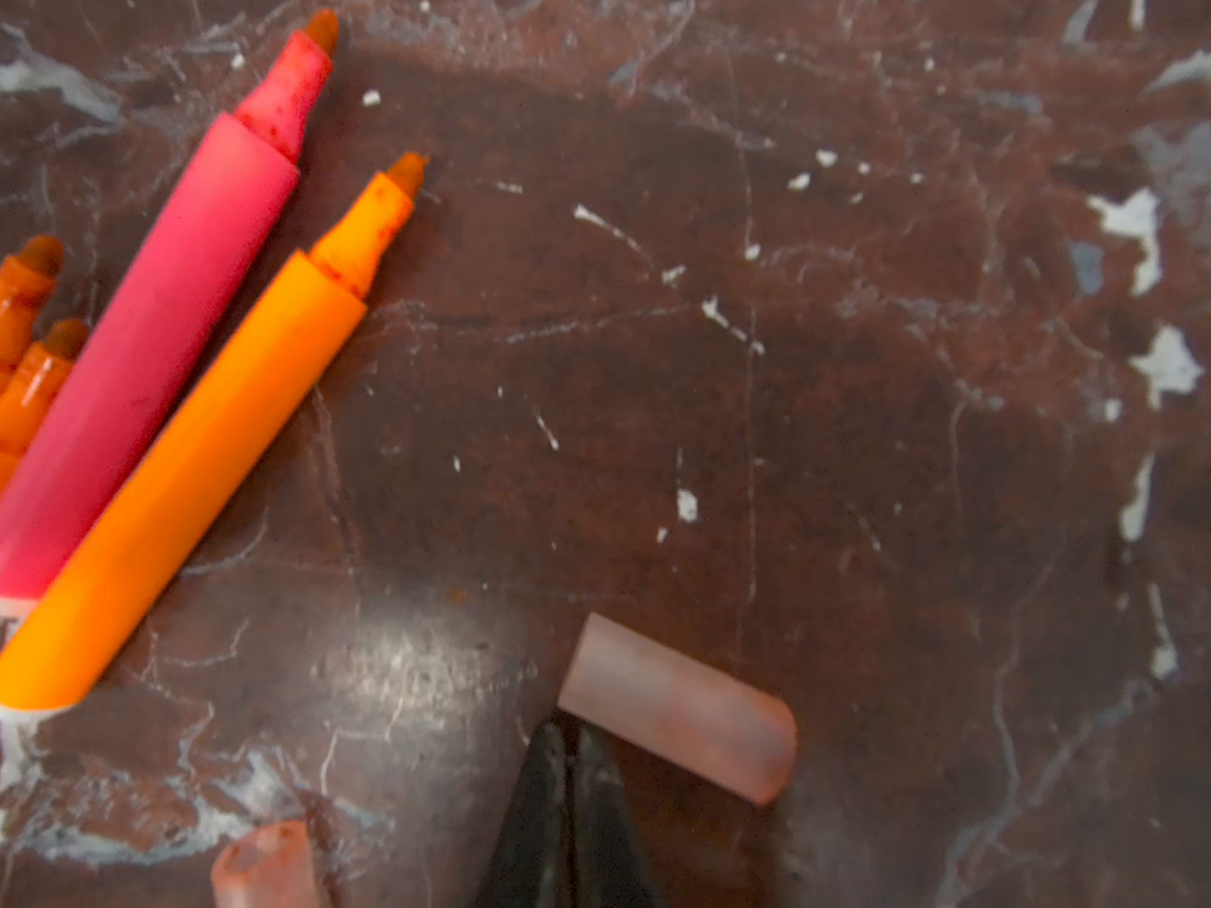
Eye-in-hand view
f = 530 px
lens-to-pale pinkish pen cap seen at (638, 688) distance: 91 mm
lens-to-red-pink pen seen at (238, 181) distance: 96 mm
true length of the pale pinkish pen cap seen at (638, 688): 41 mm
